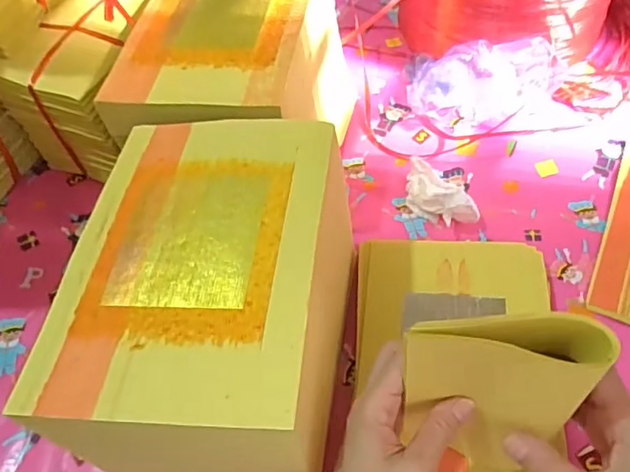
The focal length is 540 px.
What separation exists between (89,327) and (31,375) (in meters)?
0.039

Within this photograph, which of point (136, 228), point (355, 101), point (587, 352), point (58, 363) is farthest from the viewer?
point (355, 101)

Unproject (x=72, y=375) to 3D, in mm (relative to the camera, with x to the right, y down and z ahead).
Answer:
(-137, 80, 321)

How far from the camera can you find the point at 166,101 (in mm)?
464

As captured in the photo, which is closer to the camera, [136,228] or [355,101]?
[136,228]

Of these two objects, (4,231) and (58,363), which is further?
(4,231)

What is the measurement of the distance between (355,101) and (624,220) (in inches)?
13.24

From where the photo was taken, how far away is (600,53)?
66.8 centimetres

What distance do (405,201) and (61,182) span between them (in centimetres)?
38.3

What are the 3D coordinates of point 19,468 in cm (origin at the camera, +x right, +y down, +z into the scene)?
(-23.3, 18.6, 44.9)

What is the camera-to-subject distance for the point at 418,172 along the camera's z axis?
55.9 cm

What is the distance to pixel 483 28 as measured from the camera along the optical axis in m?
0.621

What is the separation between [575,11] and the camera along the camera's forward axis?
0.613 meters

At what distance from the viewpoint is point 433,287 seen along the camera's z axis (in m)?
0.477

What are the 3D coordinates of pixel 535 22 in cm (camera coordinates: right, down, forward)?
(24.1, -23.4, 57.9)

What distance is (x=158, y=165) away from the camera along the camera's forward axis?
416 mm

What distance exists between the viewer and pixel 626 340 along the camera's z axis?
0.452 m

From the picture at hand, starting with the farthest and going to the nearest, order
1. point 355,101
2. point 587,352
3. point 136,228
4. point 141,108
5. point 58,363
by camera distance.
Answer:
point 355,101
point 141,108
point 136,228
point 58,363
point 587,352

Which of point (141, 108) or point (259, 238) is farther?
point (141, 108)

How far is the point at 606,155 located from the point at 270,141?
1.277 ft

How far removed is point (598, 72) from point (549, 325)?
0.504m

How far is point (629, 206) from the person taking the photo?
53.0 centimetres

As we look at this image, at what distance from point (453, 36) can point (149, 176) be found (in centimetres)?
42.6
